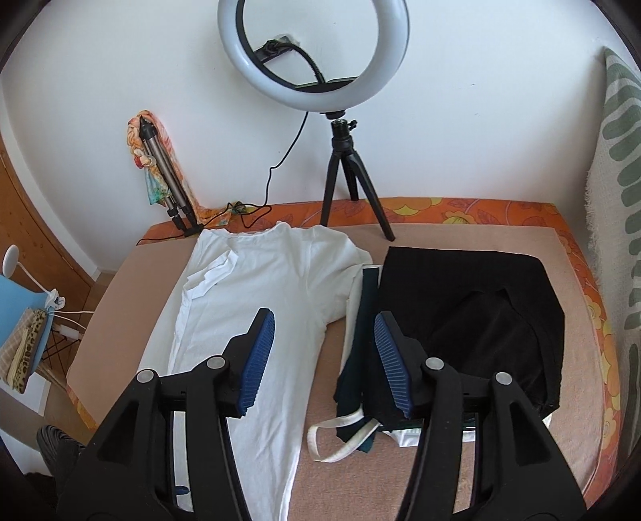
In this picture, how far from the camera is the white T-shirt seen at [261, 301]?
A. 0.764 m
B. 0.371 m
B.
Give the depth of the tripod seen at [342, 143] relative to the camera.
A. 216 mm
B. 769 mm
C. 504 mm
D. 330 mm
D.
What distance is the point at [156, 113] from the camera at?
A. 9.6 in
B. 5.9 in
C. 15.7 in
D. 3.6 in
C.
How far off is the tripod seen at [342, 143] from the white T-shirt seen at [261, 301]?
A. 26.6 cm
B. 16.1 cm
A.
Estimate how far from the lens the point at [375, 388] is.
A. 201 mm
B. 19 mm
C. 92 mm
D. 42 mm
A.
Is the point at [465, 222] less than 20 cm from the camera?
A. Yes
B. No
B.
